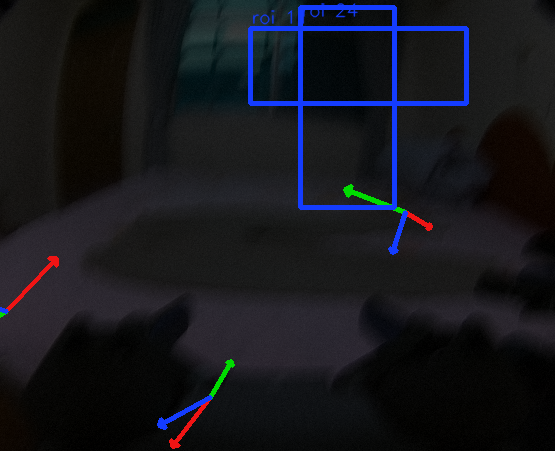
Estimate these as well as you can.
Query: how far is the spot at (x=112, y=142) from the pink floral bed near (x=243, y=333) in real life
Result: Measured point to point, the pink floral bed near (x=243, y=333) and the spot at (x=112, y=142) are 7.2 ft apart.
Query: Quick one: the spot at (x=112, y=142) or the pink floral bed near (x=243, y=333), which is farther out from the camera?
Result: Measured from the camera, the farther of the pink floral bed near (x=243, y=333) and the spot at (x=112, y=142) is the spot at (x=112, y=142).
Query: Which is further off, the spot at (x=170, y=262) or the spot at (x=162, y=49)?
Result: In terms of distance to the camera, between the spot at (x=170, y=262) and the spot at (x=162, y=49) the larger belongs to the spot at (x=162, y=49).
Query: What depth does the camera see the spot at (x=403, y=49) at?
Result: In this image, the depth of the spot at (x=403, y=49) is roughly 5.2 ft.
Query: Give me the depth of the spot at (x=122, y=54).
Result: The distance from the camera to the spot at (x=122, y=54) is 4.8 ft.
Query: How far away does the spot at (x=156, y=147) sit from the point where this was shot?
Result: The range from the camera to the spot at (x=156, y=147) is 5.5 ft.
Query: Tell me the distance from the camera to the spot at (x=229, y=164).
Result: The camera sees the spot at (x=229, y=164) at a depth of 6.2 ft.
